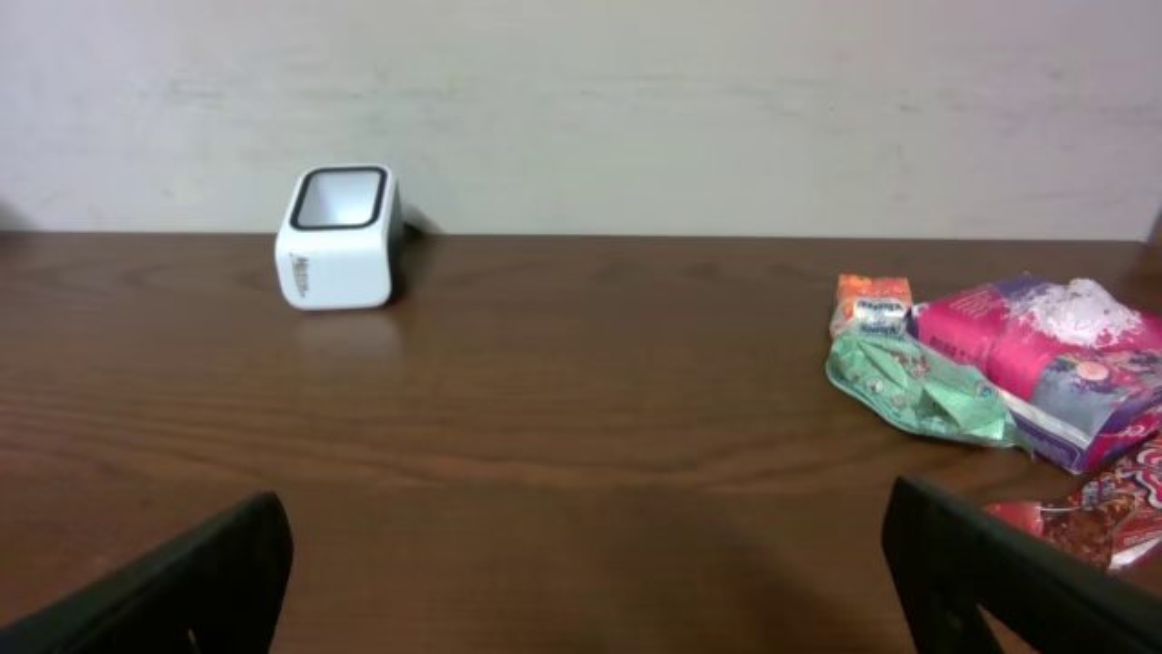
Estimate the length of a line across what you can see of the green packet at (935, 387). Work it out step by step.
True size ≈ 4.7 cm
Endpoints: (914, 433), (948, 360)
Size in the image = √((948 − 914)² + (433 − 360)²) = 81 px
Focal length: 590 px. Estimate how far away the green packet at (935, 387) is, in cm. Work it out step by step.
Distance = focal length × true size / size in the image = 590 × 4.7 / 81 = 34.2 cm
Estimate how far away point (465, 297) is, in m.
0.509
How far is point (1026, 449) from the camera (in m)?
0.339
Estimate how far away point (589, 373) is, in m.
0.414
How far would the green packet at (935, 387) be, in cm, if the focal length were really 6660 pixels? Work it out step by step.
Distance = focal length × true size / size in the image = 6660 × 4.7 / 81 = 386.4 cm
